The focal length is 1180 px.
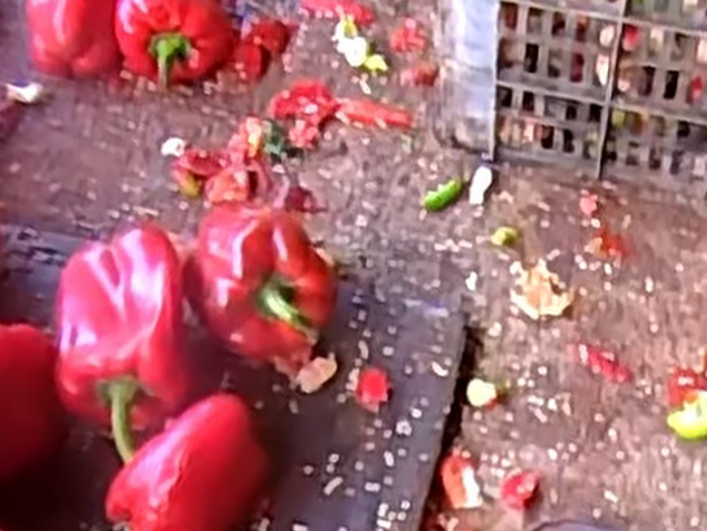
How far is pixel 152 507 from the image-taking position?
685 mm

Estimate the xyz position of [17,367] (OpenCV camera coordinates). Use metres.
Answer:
(-0.195, 0.059, 0.724)

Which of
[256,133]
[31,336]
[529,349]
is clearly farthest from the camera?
[256,133]

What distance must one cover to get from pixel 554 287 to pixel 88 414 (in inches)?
12.83

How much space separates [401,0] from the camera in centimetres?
103.3

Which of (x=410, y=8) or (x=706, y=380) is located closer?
(x=706, y=380)

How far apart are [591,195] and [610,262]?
2.34 inches

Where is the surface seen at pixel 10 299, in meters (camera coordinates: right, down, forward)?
(-0.237, 0.023, 0.857)

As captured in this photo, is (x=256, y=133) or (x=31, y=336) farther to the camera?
(x=256, y=133)

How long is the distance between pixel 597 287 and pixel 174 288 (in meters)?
0.302

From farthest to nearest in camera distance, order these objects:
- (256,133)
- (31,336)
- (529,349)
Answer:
1. (256,133)
2. (529,349)
3. (31,336)

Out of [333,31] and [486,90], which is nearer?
[486,90]

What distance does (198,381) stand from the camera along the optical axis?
31.84 inches

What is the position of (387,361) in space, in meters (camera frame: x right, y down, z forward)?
(0.023, 0.064, 0.796)

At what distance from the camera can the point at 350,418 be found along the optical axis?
772 mm

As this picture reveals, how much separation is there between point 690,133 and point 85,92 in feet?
1.608

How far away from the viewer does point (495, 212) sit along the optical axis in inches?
34.92

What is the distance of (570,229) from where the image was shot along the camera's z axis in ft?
2.853

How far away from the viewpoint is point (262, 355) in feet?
2.573

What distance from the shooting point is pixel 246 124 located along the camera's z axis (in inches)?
37.02

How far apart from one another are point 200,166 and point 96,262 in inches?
6.99

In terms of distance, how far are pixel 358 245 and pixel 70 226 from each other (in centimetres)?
21.4

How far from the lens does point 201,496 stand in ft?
2.266
